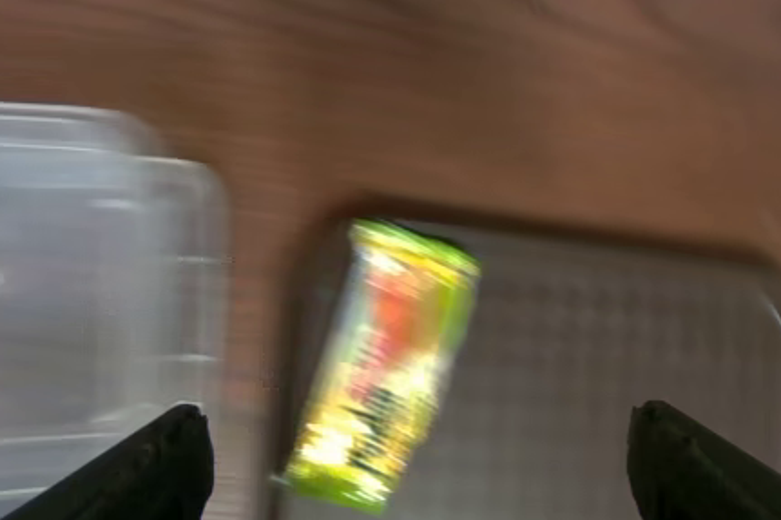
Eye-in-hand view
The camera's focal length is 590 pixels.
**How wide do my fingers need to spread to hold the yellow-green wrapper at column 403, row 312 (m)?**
0.060 metres

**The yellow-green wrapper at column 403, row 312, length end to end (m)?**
0.132 metres

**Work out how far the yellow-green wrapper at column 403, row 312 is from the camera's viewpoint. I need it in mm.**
284 millimetres

